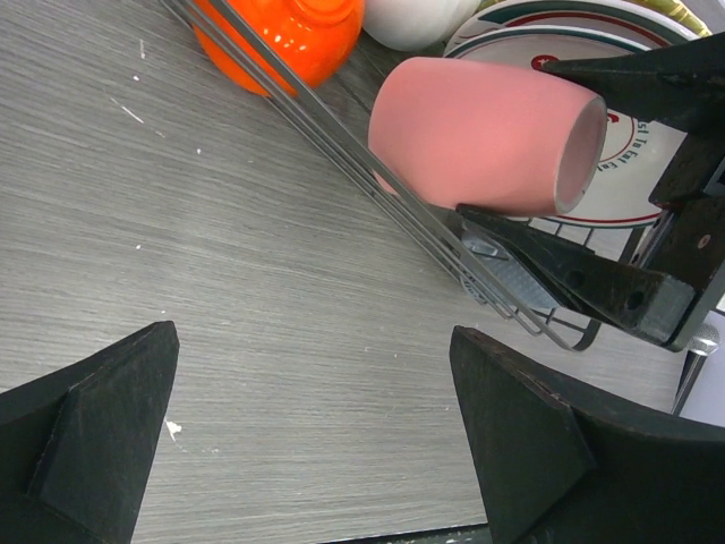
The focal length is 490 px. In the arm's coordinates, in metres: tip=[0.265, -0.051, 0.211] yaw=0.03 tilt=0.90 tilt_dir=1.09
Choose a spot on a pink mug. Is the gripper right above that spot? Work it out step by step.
Pink mug: at (485, 133)
Where the gripper would land: (155, 271)
Error right in the picture ≈ 0.118 m
Error up in the picture ≈ 0.074 m
Picture right, in the arm's axes = (cos(yaw), sin(yaw)) = (cos(0.03), sin(0.03)) = (1.000, 0.030)
Picture up, in the arm's axes = (-sin(yaw), cos(yaw)) = (-0.030, 1.000)
Move = error right × picture right + error up × picture up = 0.118 × (1.000, 0.030) + 0.074 × (-0.030, 1.000) = (0.116, 0.078) m
Target = tip + move = (0.265, -0.051) + (0.116, 0.078) = (0.381, 0.027) m
Distance to move = √(0.116² + 0.078²) = 0.140 m
Lined up (within 0.02 m)? 0.140 ≥ 0.02, so no
